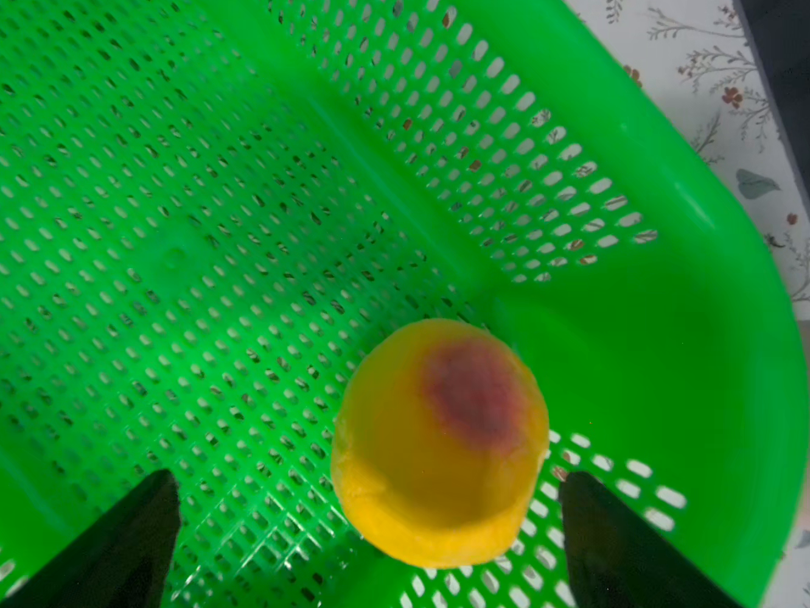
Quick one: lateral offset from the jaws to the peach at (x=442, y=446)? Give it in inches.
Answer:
Roughly 0.7 inches to the right.
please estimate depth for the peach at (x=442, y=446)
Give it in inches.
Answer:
Looks like 4.5 inches.
